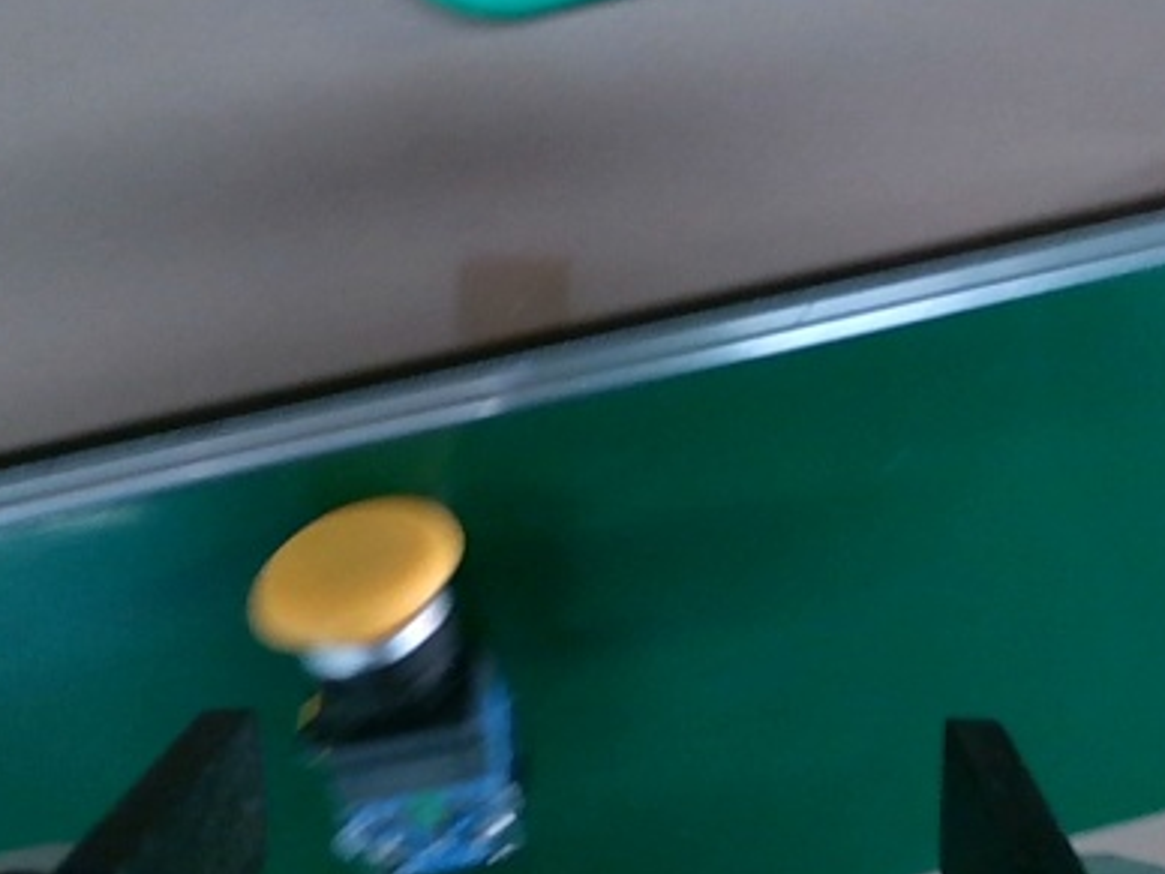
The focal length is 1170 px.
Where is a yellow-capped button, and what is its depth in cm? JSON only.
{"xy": [358, 575], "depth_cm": 23.0}
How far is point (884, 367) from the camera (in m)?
0.25
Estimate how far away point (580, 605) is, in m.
0.26
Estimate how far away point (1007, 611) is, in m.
0.27
